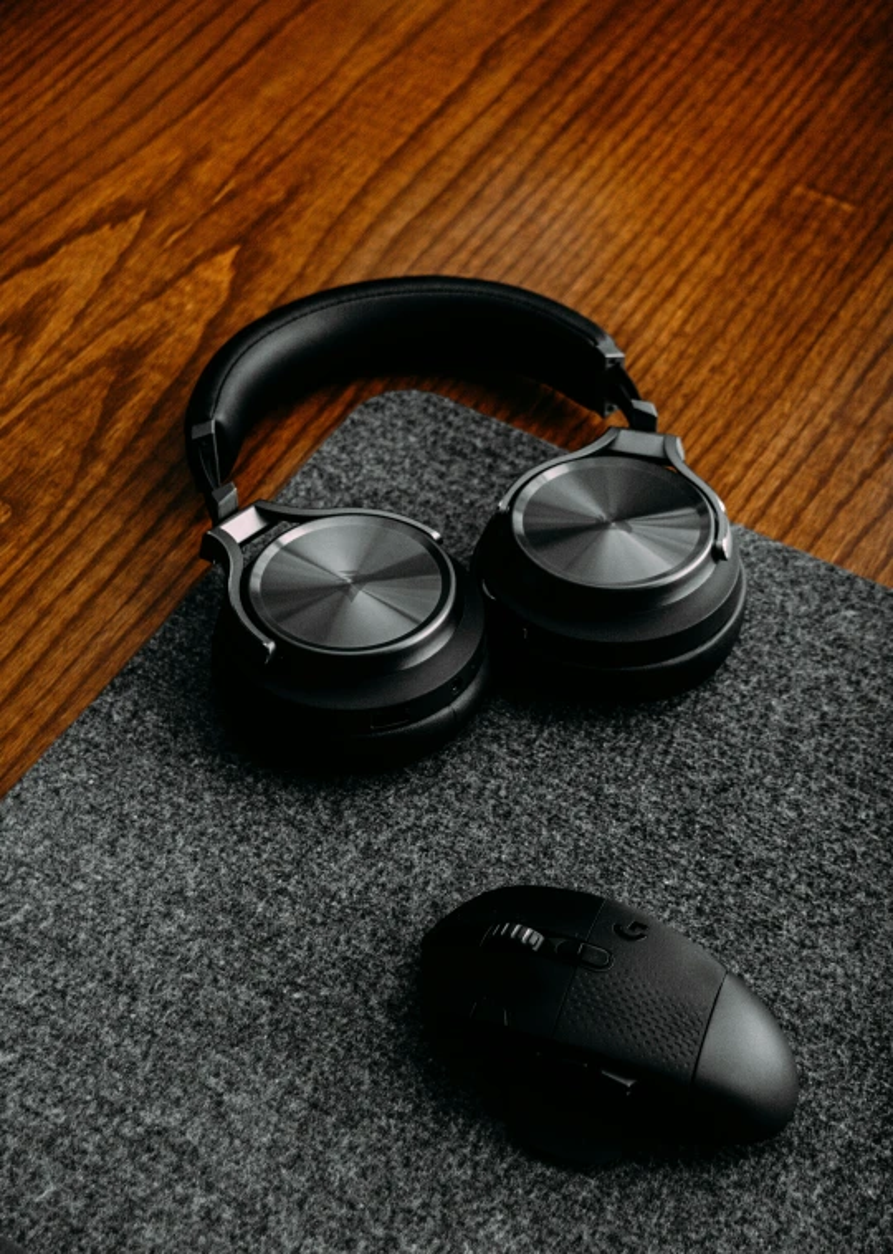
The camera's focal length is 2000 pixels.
Prompt: How long does the brushed metal ear cup disc near (353, 584) measure from end to end in inches?
Response: 2.7 inches

Prompt: I'd like the real length of the black wireless mouse near (601, 1028), please. (in inches)
Response: 4.6 inches

Prompt: Could you tell me whether the headphone ear cup near (353, 644) would fit into a gap 7 inches wide? Return a boolean.
Response: true

Prompt: teleop here, will the black over-ear headphone near (394, 579) fit between the pads at 3.4 inches open? Return a boolean.
Response: false

Prompt: Tell me the distance between the camera and the headphone headband near (394, 344). (in inches)
Response: 31.1 inches

